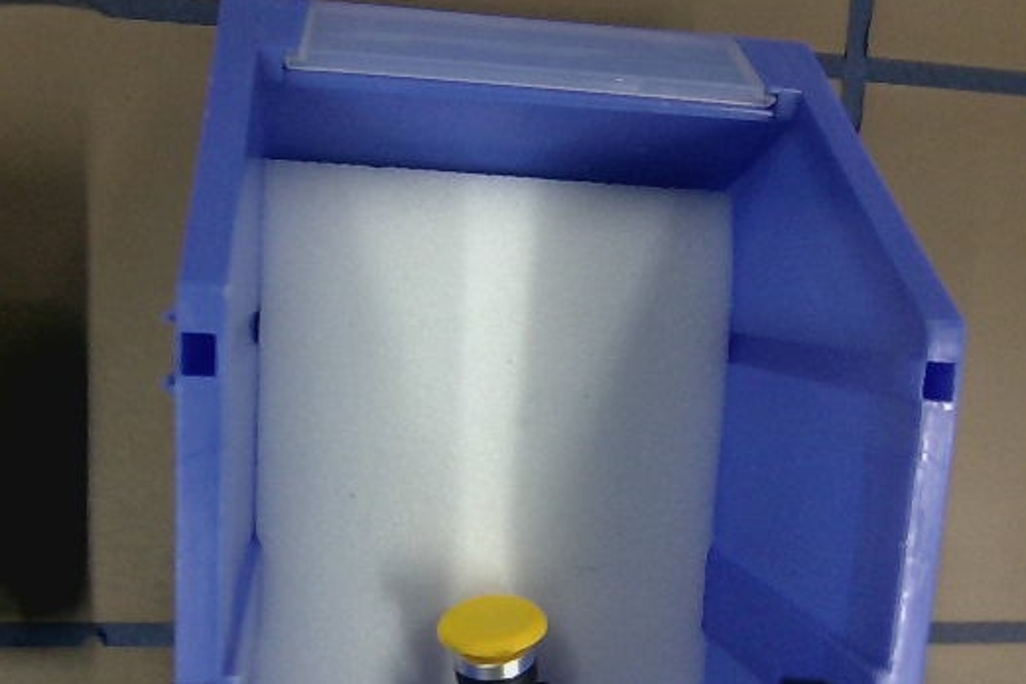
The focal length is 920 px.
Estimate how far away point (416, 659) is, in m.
0.342
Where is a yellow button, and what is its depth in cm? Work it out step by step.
Location: (493, 629)
Opposite edges: (438, 629), (546, 629)
Size in the image = 546 − 438 = 108 px
Real size ≈ 3.8 cm
Distance from the camera = focal length × real size / size in the image = 920 × 3.8 / 108 = 32.4 cm
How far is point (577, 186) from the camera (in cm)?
33.1
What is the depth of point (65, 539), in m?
0.353
